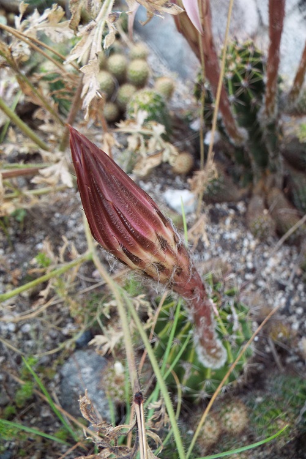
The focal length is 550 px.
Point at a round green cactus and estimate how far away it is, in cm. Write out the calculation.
Pixel: (117, 66)
Edge pixels: (114, 54), (121, 81)
Apparent size = √((121 − 114)² + (81 − 54)²) = 28 px
True size ≈ 3.3 cm
Distance from the camera = focal length × true size / apparent size = 550 × 3.3 / 28 = 64.8 cm
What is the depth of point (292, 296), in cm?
54.5
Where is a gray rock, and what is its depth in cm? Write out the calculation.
Pixel: (82, 380)
Edge pixels: (80, 350), (80, 415)
Apparent size = 415 − 350 = 65 px
True size ≈ 5.4 cm
Distance from the camera = focal length × true size / apparent size = 550 × 5.4 / 65 = 45.7 cm
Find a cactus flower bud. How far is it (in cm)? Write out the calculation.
Pixel: (141, 237)
Edge pixels: (69, 126), (223, 361)
Apparent size = √((223 − 69)² + (361 − 126)²) = 281 px
True size ≈ 14.1 cm
Distance from the camera = focal length × true size / apparent size = 550 × 14.1 / 281 = 27.6 cm
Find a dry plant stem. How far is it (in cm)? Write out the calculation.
Pixel: (120, 309)
Edge pixels: (83, 213), (139, 390)
Apparent size = √((139 − 83)² + (390 − 213)²) = 186 px
True size ≈ 12.4 cm
Distance from the camera = focal length × true size / apparent size = 550 × 12.4 / 186 = 36.7 cm
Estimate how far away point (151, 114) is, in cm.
54.5
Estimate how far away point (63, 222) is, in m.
0.568
